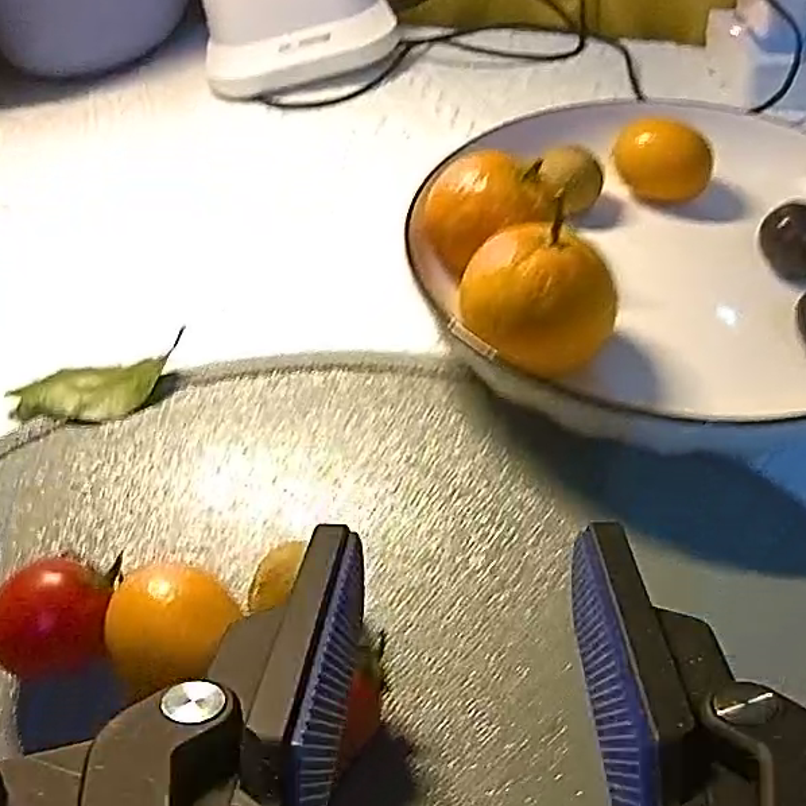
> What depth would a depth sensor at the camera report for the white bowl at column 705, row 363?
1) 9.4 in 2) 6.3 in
1
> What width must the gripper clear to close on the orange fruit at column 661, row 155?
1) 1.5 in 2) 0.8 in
1
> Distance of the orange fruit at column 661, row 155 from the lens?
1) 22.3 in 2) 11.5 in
2
